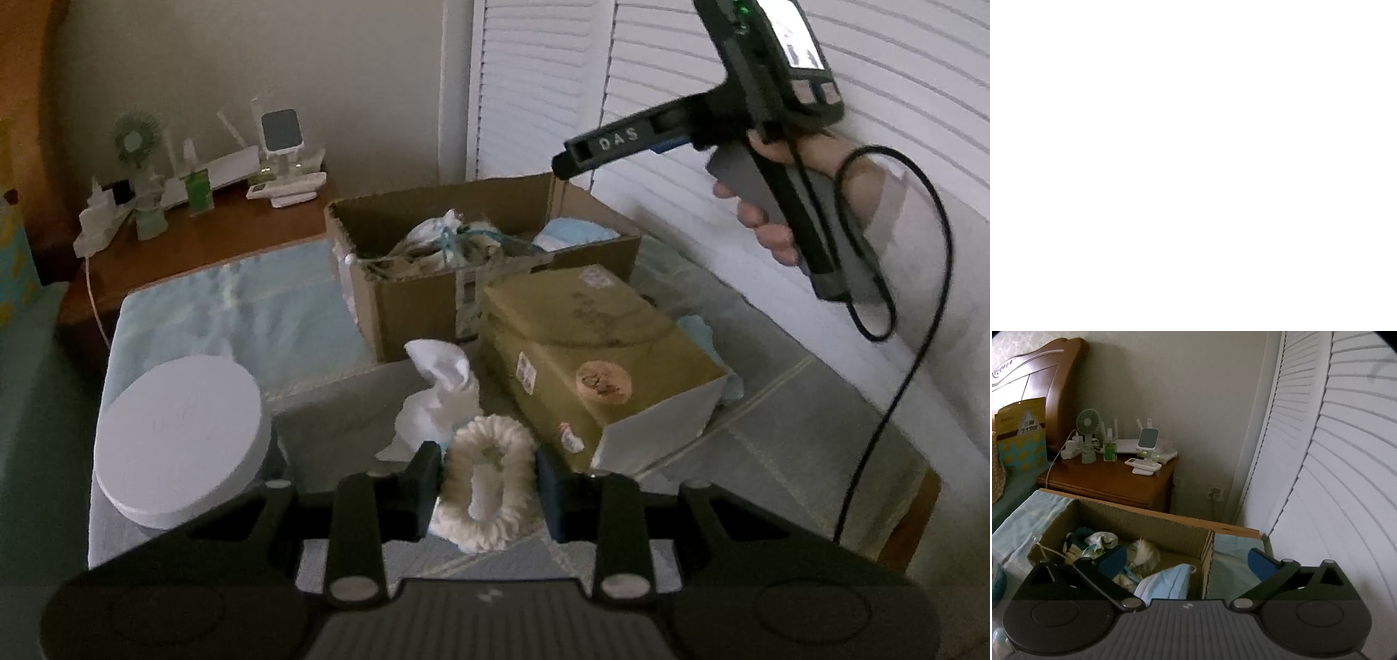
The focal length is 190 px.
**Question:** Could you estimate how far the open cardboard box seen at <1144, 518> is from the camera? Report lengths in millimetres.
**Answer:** 262

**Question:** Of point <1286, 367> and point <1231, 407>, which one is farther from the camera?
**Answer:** point <1231, 407>

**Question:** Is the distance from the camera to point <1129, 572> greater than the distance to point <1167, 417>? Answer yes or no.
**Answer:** no

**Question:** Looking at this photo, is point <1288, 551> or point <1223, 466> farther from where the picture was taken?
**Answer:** point <1223, 466>

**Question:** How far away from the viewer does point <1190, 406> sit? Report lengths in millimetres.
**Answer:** 714

